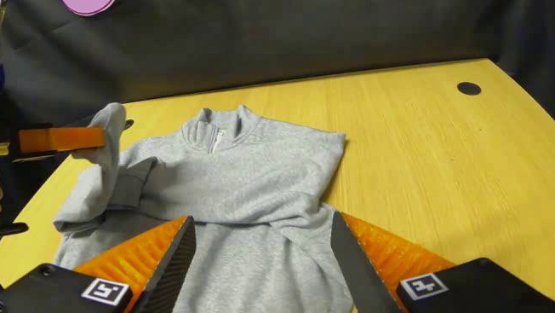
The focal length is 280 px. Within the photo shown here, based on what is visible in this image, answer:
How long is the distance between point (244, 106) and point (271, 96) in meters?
0.072

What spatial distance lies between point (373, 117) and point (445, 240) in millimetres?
288

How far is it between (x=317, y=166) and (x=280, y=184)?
0.059 metres

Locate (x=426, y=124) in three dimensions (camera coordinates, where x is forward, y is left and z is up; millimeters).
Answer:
(424, -260, 53)

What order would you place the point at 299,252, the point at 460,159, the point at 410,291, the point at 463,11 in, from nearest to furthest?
the point at 410,291, the point at 299,252, the point at 460,159, the point at 463,11

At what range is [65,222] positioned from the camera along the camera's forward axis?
35.4 cm

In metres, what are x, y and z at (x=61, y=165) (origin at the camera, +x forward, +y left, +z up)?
(0.612, 0.614, -0.063)

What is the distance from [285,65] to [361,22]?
220 mm

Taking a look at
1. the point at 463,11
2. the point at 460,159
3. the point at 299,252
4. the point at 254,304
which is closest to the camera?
the point at 254,304

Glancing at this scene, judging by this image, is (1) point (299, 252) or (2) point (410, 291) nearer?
(2) point (410, 291)

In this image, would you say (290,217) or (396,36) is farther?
(396,36)

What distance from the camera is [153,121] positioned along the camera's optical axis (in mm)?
660

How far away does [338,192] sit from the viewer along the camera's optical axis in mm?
370

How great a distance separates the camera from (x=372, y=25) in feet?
1.717

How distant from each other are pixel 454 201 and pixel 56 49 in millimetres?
1087

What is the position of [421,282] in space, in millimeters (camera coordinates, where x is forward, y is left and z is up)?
(79, -51, -54)

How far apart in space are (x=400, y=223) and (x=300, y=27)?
50.3 centimetres

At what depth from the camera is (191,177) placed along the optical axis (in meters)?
0.471

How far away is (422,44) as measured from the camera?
53.2 centimetres

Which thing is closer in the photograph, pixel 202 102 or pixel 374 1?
pixel 374 1

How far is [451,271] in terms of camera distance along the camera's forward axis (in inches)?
3.14

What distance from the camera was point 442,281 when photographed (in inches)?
2.99

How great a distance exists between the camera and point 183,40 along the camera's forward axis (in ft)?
1.993
